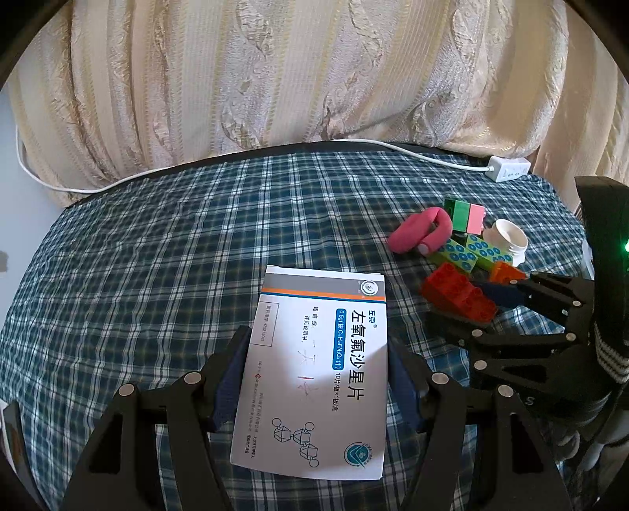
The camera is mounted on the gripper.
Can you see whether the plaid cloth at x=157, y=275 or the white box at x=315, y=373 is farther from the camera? plaid cloth
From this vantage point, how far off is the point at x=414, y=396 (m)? 0.069
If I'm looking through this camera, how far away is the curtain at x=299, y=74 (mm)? 288
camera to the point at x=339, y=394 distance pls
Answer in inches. 3.5
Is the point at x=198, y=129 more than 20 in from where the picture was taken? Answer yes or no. No.
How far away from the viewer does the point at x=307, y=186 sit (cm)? 29.0
